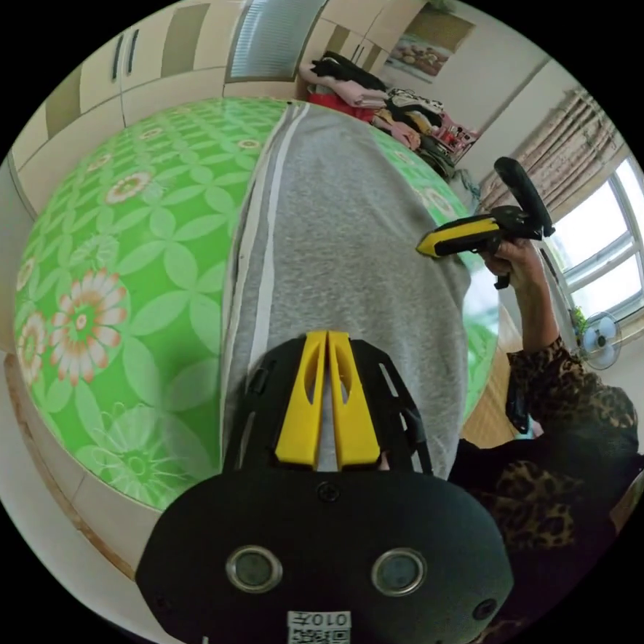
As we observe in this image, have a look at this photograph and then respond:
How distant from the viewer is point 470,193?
1288 millimetres

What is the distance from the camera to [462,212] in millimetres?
477

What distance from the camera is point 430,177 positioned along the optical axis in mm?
496

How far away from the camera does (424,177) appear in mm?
474

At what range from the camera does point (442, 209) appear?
0.408 m

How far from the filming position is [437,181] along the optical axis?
516mm

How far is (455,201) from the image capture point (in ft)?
1.632

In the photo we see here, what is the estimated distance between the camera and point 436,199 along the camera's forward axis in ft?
1.393
